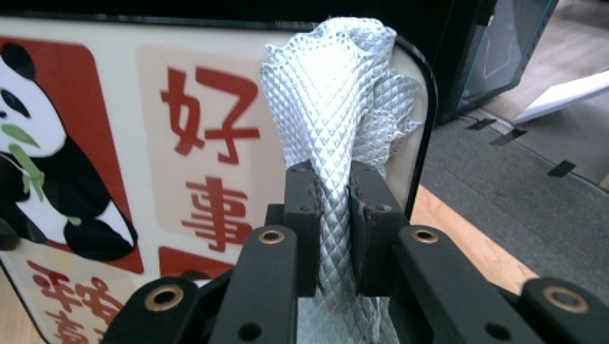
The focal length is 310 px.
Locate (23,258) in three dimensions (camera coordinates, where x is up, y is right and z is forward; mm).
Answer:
(-68, -218, 242)

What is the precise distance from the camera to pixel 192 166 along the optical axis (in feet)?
0.50

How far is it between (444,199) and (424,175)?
0.14 metres

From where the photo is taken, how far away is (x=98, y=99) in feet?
0.50

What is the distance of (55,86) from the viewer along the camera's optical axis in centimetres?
15.8

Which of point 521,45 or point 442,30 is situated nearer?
point 442,30

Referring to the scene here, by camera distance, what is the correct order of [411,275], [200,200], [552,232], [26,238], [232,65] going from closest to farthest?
[411,275] < [232,65] < [200,200] < [26,238] < [552,232]

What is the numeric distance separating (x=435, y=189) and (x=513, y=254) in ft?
1.13

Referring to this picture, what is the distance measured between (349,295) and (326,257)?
1.4 cm

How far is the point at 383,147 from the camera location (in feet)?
0.34

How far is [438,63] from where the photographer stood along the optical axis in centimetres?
129.7

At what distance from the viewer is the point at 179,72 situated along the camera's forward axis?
0.13 meters

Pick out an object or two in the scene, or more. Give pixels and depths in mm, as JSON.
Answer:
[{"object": "cloth", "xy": [337, 92], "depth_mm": 92}, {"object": "board", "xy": [144, 144], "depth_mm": 156}]

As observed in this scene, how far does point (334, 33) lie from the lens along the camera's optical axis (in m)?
0.09

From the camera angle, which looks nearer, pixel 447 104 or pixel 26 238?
pixel 26 238

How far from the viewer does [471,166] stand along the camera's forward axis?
134.4 centimetres

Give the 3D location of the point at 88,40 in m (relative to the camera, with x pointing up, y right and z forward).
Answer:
(0.059, -0.097, 0.140)

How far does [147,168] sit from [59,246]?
0.400 ft
